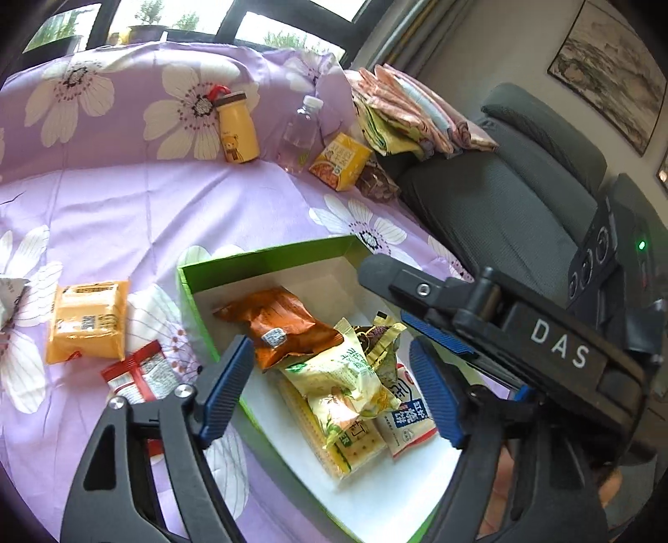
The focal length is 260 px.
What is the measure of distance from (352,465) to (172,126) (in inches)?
21.72

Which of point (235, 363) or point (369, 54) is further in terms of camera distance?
point (369, 54)

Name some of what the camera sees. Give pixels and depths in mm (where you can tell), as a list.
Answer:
- orange packet (88, 320)
- green box (267, 255): 217 mm

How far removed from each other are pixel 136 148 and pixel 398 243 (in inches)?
21.30

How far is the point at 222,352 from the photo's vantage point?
197 mm

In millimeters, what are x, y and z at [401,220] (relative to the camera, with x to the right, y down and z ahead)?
(154, -123, 576)

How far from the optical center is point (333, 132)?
0.504m

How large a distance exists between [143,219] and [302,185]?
0.299 m

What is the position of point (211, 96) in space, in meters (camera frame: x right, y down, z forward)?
(-0.228, -0.327, 0.351)

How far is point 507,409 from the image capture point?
65mm

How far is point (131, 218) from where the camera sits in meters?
0.235

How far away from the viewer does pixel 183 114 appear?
1.124 feet

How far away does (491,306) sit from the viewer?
0.203 ft

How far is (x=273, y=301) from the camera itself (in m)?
0.217

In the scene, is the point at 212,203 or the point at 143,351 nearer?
the point at 143,351

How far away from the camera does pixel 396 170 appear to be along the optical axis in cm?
73.2

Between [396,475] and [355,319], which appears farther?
[355,319]
